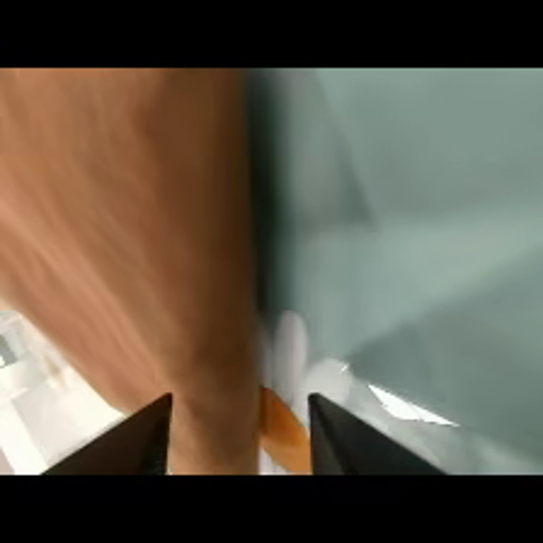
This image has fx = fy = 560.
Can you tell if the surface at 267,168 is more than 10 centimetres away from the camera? yes
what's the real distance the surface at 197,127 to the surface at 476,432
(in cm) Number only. 10.5
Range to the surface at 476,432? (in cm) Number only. 14.1
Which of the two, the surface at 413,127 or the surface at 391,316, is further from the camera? surface at 391,316
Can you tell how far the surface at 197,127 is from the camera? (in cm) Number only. 14.2
